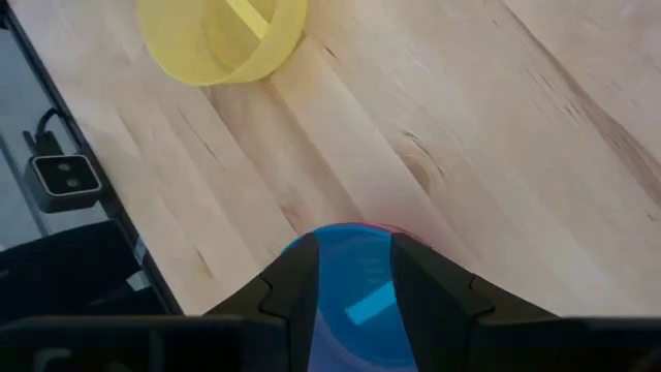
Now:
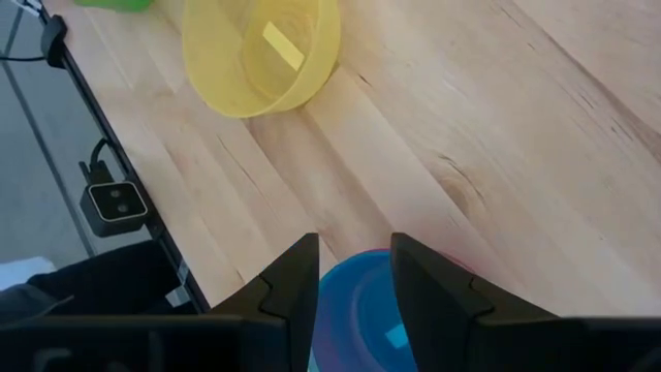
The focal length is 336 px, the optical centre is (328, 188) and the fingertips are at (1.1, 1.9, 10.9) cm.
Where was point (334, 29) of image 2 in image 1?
out of view
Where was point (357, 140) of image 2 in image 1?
[323, 114]
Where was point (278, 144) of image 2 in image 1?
[241, 117]
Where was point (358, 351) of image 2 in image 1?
[319, 327]
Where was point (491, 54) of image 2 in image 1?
[457, 30]
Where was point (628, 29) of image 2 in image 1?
[587, 10]
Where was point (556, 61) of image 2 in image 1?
[518, 38]
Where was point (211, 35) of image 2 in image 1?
out of view
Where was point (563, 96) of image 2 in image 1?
[524, 75]
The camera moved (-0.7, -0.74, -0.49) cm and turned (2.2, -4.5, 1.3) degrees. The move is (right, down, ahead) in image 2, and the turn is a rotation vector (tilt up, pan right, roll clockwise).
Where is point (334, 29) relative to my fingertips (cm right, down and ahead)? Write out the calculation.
In image 1: out of view, so can't triangulate
Depth ≈ 21.9 cm
Right of the camera = (x - centre x) * depth / focal length = (334 - 328) * 21.9 / 336 = 0.4 cm
Down from the camera = (y - centre y) * depth / focal length = (29 - 188) * 21.9 / 336 = -10.4 cm
From the fingertips = (right, down, depth) - fingertips = (0.4, -10.4, 21.9) - (1.1, 1.9, 10.9) = (-0.7, -12.3, 11.0) cm
Between the fingers? no
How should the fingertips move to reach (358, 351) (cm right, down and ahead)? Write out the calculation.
In image 1: (319, 327)
Lens distortion: small
Corrected for the turn = (319, 327) rotated by (-2.2, 4.5, -1.3) degrees = (349, 342)
Shift in x = 349 - 358 = -9 px, too small to triangulate
Depth ≈ 22.5 cm
Right of the camera = (x - centre x) * depth / focal length = (358 - 328) * 22.5 / 336 = 2.0 cm
Down from the camera = (y - centre y) * depth / focal length = (351 - 188) * 22.5 / 336 = 10.9 cm
From the fingertips = (right, down, depth) - fingertips = (2.0, 10.9, 22.5) - (1.1, 1.9, 10.9) = (0.9, 9.0, 11.6) cm
Between the fingers? no
